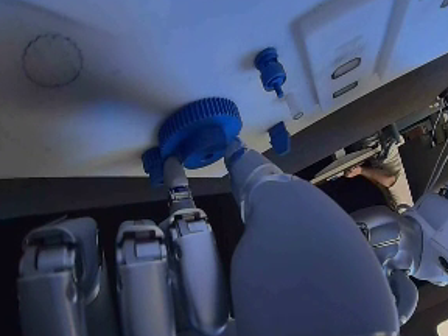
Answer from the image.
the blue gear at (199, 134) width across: 5.6 centimeters
